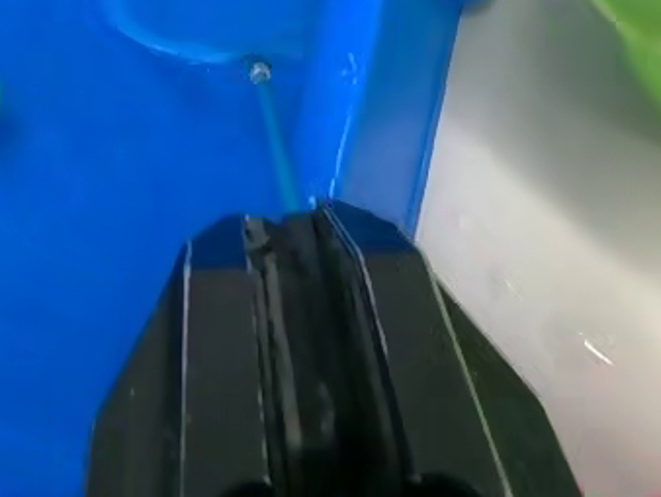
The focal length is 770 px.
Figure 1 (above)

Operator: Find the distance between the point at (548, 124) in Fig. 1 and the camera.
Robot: 0.190 m
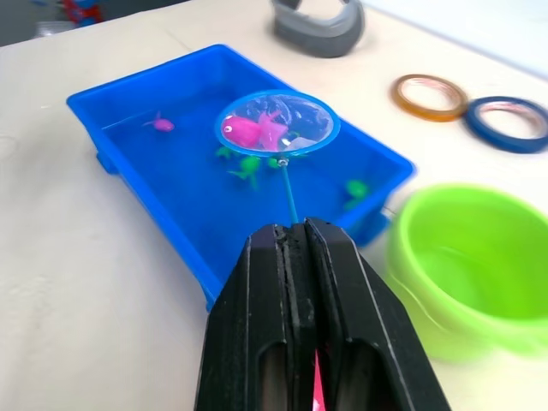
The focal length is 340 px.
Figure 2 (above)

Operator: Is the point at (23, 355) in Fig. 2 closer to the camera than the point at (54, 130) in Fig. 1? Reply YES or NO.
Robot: NO
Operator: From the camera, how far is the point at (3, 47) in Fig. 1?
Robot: 0.230 m
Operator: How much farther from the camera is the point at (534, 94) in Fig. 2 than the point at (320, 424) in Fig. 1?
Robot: 0.410 m
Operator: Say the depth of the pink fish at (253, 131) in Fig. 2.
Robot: 0.220 m
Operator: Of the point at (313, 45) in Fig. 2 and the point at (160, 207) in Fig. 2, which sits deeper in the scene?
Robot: the point at (313, 45) in Fig. 2
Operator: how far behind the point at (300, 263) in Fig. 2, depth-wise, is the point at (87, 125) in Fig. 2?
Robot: 0.241 m
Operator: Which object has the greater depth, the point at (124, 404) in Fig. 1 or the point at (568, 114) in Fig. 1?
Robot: the point at (568, 114) in Fig. 1
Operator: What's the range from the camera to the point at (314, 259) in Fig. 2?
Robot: 0.073 m
